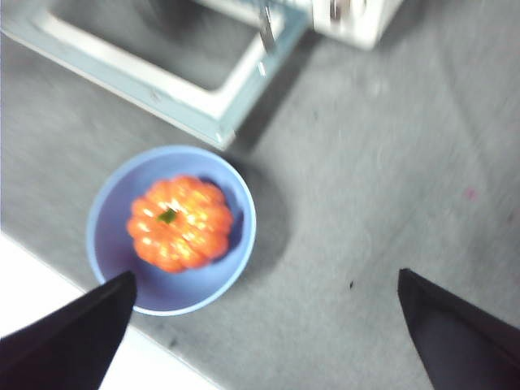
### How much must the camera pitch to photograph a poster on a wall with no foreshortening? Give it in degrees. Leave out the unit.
73

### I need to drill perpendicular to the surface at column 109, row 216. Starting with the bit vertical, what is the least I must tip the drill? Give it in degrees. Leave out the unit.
67

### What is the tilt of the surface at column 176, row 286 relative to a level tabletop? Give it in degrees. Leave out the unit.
50

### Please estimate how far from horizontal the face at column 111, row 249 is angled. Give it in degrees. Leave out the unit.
67

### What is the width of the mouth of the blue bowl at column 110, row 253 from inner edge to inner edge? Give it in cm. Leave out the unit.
12.7

